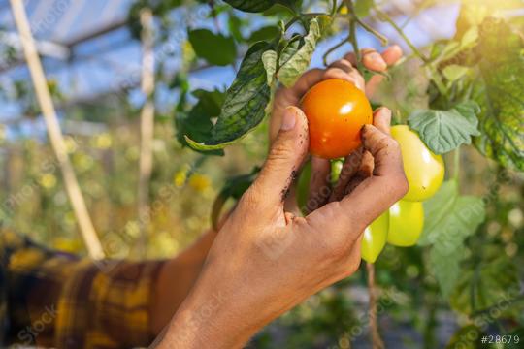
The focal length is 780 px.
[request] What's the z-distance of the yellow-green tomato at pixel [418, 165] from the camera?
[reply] 57.6 centimeters
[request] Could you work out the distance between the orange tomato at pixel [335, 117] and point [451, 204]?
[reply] 17.7 centimeters
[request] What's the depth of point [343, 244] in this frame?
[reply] 54.3 centimeters
